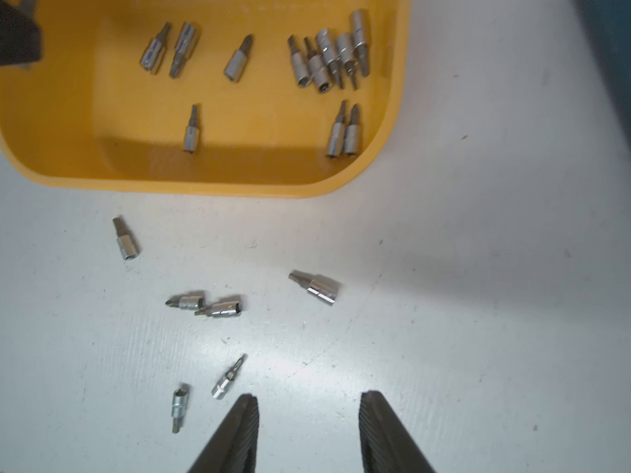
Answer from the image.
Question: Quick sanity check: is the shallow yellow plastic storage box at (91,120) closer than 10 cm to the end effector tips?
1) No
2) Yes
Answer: 1)

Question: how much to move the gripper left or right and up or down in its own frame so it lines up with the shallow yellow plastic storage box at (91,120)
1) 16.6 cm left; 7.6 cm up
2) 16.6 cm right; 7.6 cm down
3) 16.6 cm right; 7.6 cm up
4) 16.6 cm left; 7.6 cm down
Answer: 1)

